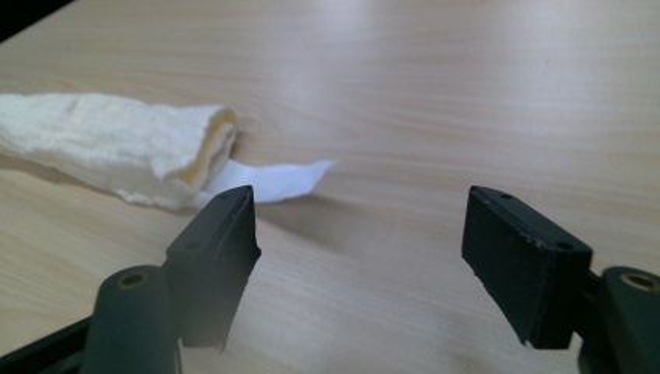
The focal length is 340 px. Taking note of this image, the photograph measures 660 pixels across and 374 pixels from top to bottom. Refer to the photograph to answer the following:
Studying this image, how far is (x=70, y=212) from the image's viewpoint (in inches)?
8.72

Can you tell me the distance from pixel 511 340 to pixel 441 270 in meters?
0.036

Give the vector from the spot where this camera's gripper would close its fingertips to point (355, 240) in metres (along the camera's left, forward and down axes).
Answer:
(-0.004, 0.052, 0.020)

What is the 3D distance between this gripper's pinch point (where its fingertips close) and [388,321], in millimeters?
56

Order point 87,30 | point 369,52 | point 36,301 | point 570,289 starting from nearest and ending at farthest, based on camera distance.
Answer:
point 570,289 → point 36,301 → point 369,52 → point 87,30

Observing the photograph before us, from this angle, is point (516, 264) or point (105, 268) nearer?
point (516, 264)

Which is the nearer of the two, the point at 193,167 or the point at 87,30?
the point at 193,167

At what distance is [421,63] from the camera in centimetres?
25.1

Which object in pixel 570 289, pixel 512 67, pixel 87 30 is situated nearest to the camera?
pixel 570 289

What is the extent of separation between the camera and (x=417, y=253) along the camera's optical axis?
15.4 cm

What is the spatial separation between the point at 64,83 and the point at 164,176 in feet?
0.879

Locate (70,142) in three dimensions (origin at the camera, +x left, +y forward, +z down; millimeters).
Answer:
(185, 240, -31)

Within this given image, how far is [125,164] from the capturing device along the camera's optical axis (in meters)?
0.218

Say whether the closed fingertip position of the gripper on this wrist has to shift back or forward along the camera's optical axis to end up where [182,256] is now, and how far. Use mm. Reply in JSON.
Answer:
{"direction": "back", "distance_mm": 46}

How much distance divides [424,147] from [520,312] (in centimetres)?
13.2

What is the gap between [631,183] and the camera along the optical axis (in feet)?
0.509

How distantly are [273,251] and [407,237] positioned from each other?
6.6cm

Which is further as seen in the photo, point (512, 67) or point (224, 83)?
point (224, 83)

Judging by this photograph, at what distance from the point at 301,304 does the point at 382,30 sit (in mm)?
246

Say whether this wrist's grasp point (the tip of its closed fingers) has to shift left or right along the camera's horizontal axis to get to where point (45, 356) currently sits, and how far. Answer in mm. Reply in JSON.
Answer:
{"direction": "left", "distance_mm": 57}

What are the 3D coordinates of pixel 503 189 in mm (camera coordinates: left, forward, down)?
(-86, 166, 1)

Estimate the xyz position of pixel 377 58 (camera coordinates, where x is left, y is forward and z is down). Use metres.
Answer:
(-0.038, 0.267, -0.101)

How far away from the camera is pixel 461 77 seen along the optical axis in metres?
0.231

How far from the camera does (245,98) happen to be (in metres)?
0.267

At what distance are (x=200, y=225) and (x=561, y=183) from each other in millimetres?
165

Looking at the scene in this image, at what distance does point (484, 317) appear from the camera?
0.131 metres

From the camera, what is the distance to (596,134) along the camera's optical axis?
177 mm
